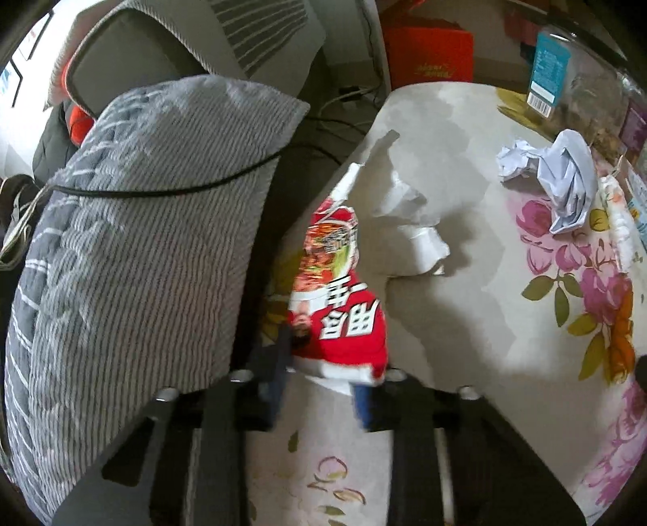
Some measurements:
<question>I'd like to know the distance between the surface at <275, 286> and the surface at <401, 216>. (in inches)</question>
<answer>3.9 inches.</answer>
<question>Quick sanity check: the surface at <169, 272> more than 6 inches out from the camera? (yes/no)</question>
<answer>No.</answer>
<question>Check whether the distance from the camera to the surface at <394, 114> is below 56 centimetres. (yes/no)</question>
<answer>Yes.</answer>
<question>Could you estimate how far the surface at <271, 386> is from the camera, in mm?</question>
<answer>74 millimetres.</answer>
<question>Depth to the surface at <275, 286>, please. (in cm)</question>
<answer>17.4 centimetres.</answer>
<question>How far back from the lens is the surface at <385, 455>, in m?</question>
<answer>0.105 metres.</answer>
